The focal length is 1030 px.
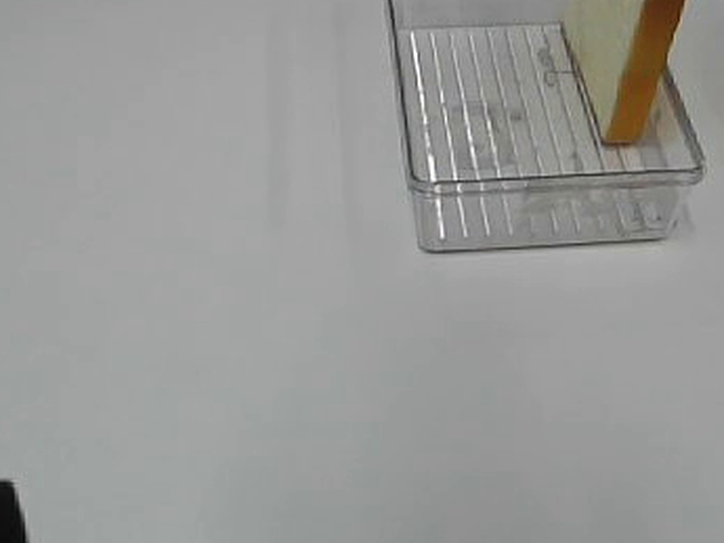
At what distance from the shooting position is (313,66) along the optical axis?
1.874ft

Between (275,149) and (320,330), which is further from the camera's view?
(275,149)

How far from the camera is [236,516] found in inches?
15.45

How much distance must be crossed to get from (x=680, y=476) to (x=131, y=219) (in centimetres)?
27.4

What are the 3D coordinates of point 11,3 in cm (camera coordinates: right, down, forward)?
(-19.9, -15.3, 61.4)

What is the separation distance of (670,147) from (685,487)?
0.564 ft

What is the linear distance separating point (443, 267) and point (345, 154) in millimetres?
90

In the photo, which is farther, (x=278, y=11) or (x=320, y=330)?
(x=278, y=11)

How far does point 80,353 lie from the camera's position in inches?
17.56

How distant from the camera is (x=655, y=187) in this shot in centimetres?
45.2

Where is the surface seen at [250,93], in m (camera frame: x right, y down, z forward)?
(-0.059, -0.095, 0.557)

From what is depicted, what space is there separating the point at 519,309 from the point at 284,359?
10.5cm

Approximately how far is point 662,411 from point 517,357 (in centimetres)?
6.4

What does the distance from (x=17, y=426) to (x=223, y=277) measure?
0.105 m

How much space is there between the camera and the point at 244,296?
46.4cm

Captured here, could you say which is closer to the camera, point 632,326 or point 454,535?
point 454,535

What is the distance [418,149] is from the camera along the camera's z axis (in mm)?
529

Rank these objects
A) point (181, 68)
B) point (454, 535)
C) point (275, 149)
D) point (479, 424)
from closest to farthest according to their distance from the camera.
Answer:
point (454, 535)
point (479, 424)
point (275, 149)
point (181, 68)

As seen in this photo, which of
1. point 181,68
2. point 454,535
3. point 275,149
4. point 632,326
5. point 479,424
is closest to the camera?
point 454,535

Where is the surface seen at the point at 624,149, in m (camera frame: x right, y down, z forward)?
(0.134, -0.062, 0.522)

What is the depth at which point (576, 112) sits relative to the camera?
0.545 m

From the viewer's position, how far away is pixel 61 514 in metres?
0.397

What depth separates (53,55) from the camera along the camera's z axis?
58.1 centimetres
